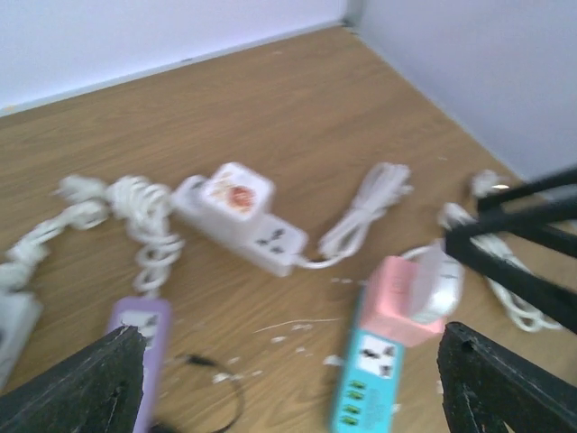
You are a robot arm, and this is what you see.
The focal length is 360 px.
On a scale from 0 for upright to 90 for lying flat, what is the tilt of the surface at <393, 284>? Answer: Around 84°
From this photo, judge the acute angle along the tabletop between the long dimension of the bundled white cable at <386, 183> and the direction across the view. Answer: Around 48°
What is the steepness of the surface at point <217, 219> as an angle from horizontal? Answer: Around 86°
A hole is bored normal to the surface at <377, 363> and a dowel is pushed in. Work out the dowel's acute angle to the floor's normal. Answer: Around 2°
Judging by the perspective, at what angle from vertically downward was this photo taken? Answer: Around 34°
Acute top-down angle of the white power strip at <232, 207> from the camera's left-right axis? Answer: Around 12°
